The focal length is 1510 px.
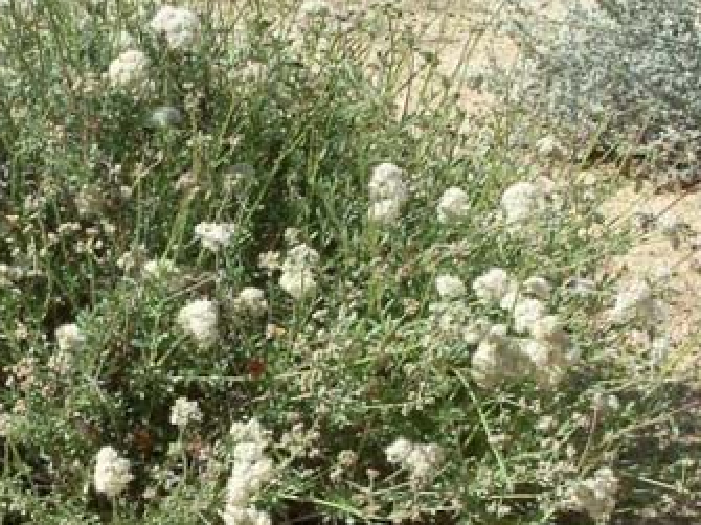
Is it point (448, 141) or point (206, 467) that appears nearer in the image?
point (206, 467)

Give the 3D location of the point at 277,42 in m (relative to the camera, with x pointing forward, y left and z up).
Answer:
(3.21, 0.16, 0.46)

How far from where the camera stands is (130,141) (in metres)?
3.00

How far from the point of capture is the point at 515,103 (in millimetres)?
4278

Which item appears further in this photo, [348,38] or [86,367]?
[348,38]

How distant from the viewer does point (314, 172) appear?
3.12 meters

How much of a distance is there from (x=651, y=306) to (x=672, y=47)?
261cm

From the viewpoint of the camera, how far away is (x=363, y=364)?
2.73 metres

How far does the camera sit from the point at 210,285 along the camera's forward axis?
112 inches

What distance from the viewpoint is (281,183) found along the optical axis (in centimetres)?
324

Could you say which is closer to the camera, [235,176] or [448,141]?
[235,176]

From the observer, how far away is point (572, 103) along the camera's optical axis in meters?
5.26

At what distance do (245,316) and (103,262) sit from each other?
29 cm

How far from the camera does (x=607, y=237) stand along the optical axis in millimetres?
3218

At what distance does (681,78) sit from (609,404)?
2589 millimetres

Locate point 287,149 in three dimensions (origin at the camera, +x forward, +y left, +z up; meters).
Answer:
(3.15, 0.13, 0.23)

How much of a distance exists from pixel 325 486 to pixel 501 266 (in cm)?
59

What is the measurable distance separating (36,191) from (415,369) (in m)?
0.84

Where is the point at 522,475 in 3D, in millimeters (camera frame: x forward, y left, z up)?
(2670, -299, -374)

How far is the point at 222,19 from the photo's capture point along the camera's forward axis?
11.2 ft

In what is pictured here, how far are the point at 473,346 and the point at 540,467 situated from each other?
0.30 meters
